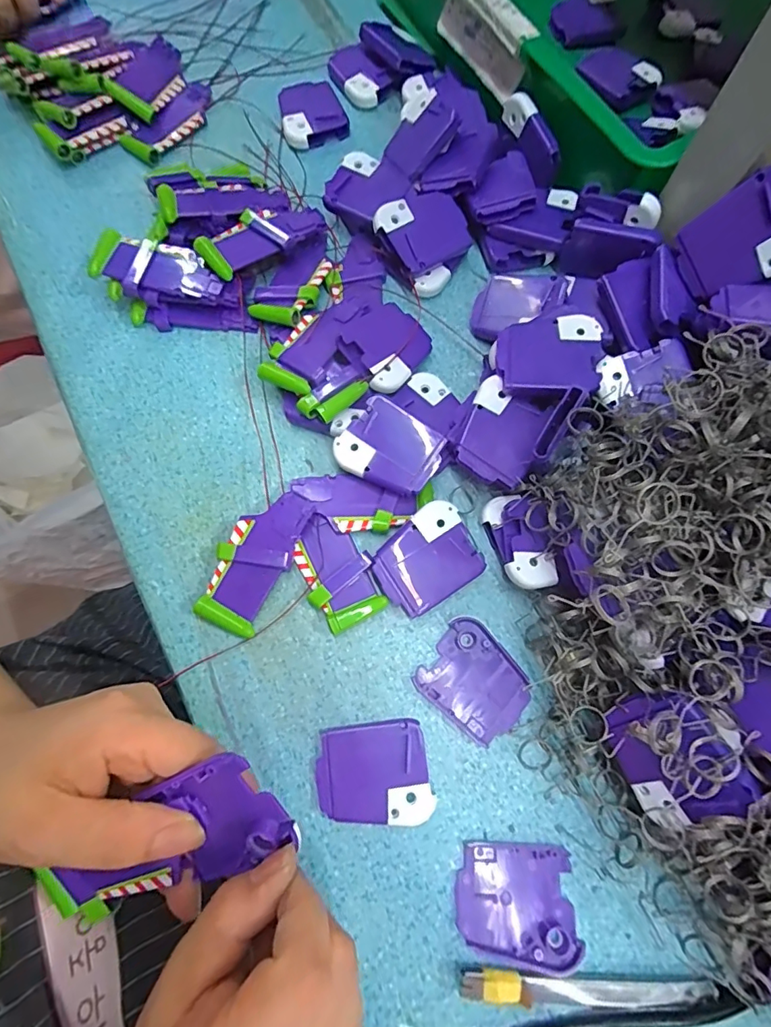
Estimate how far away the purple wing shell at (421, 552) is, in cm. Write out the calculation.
Opposite edges: (381, 589), (467, 529)
True size ~ 6.3 cm
Apparent size = sqrt((467 - 381)**2 + (589 - 529)**2) = 105 px
Focal length ~ 500 px
Distance = focal length * true size / apparent size = 500 * 6.3 / 105 = 30.0 cm
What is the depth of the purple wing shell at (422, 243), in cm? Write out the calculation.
Opposite edges: (386, 202), (442, 291)
True size ~ 7.6 cm
Apparent size = sqrt((442 - 386)**2 + (291 - 202)**2) = 105 px
Distance = focal length * true size / apparent size = 500 * 7.6 / 105 = 36.2 cm
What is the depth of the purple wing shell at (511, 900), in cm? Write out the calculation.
Opposite edges: (519, 843), (519, 968)
True size ~ 6.5 cm
Apparent size = 968 - 843 = 125 px
Distance = focal length * true size / apparent size = 500 * 6.5 / 125 = 26.0 cm
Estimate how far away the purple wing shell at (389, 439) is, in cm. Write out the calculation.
Opposite edges: (350, 422), (432, 477)
True size ~ 6.2 cm
Apparent size = sqrt((432 - 350)**2 + (477 - 422)**2) = 99 px
Distance = focal length * true size / apparent size = 500 * 6.2 / 99 = 31.3 cm
